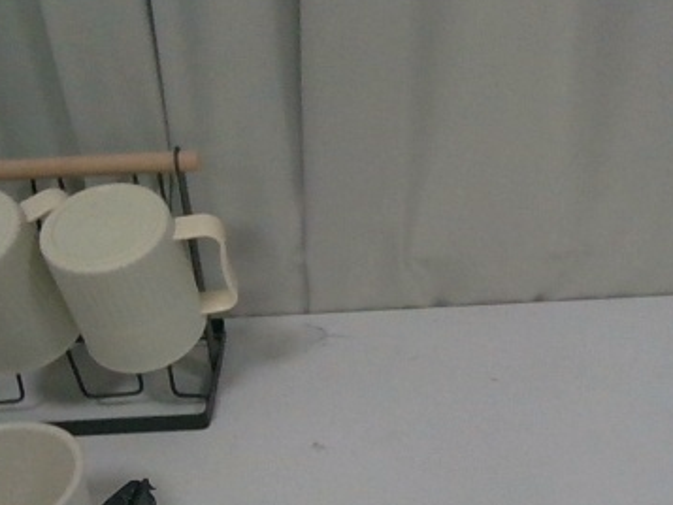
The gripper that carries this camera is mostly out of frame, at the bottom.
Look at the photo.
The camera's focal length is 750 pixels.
Q: Based on this wrist cam shot, is the small white cup seen at (114, 251) left of where the TCP is now? Format: JSON
A: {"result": true}
Q: What distance separates the small white cup seen at (114, 251) from the camera, in inches? Format: JSON
A: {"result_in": 16.6}
